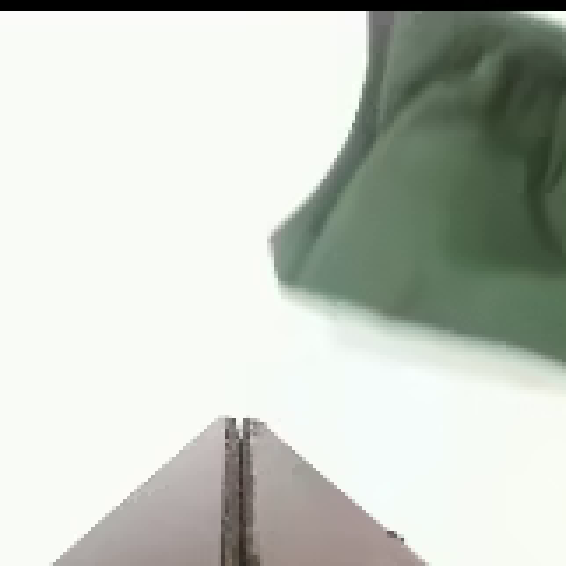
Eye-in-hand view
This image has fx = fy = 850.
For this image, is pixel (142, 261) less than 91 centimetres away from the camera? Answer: Yep.
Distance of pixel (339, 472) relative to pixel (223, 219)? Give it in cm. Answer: The actual distance between pixel (223, 219) and pixel (339, 472) is close to 13.0 centimetres.
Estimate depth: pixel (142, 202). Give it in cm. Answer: From the lens, pixel (142, 202) is about 38.1 centimetres away.
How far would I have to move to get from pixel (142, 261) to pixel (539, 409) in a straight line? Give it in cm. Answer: The distance from pixel (142, 261) to pixel (539, 409) is 20.6 centimetres.
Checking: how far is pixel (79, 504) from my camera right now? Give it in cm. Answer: Looking through the camera, pixel (79, 504) is about 36.9 centimetres away.
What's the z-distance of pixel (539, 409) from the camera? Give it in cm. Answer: Measured from the camera, pixel (539, 409) is 41.7 centimetres away.
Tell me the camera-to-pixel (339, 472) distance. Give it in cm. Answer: Pixel (339, 472) appears at a camera distance of 39.5 centimetres.
